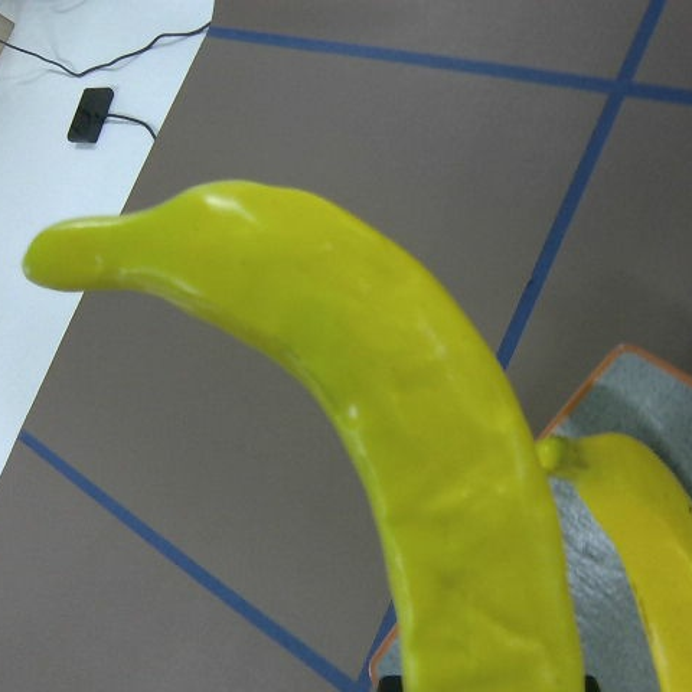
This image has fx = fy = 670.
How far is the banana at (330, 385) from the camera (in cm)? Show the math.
True span ≈ 12.7 cm
Opposite edges: (163, 203), (581, 659)
Apparent span = √((581 − 163)² + (659 − 203)²) = 619 px
Distance from the camera = focal length × true span / apparent span = 670 × 12.7 / 619 = 13.7 cm
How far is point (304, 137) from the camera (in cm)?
52.2
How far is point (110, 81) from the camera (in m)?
0.85
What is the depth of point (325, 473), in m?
0.44
